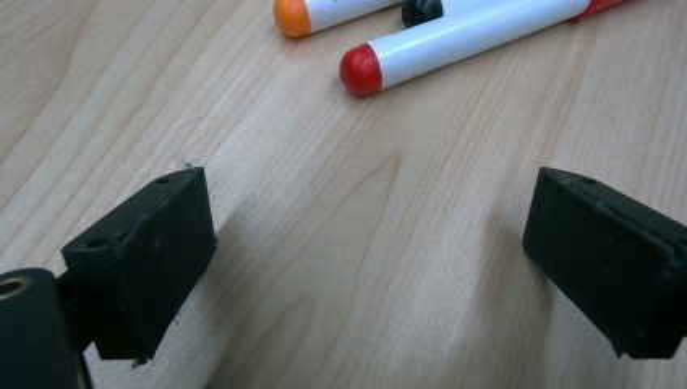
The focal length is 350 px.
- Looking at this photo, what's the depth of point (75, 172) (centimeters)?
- 10.6 centimeters
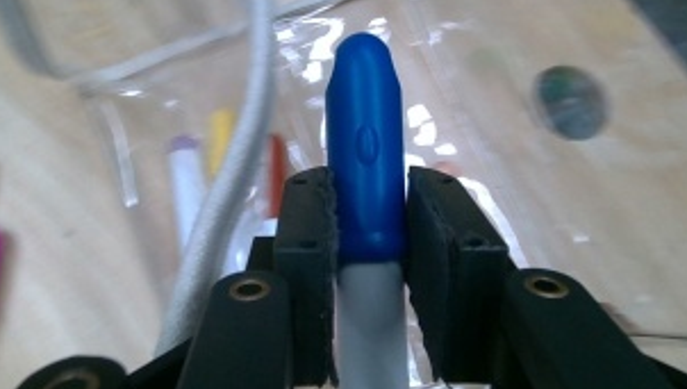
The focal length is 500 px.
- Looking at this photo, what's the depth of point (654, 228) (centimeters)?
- 29.5 centimeters
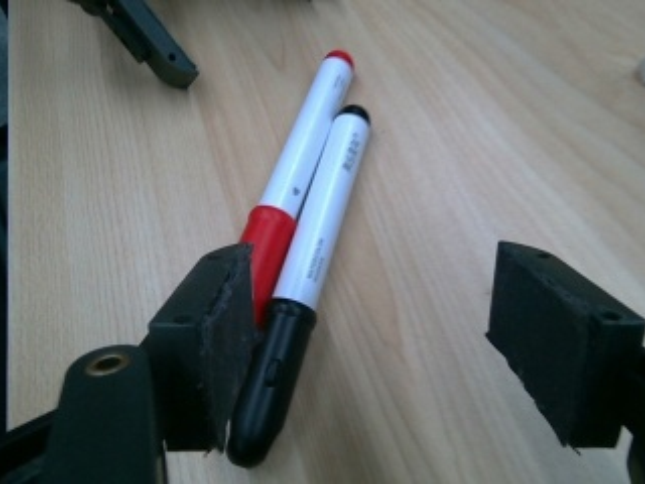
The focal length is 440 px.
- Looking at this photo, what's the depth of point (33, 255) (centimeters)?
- 16.6 centimeters
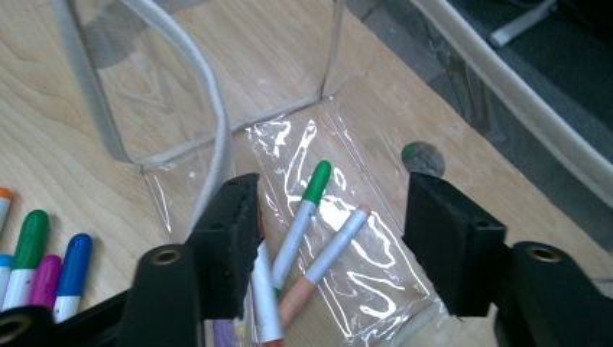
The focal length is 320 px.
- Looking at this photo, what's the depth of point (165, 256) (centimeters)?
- 6.7 centimeters
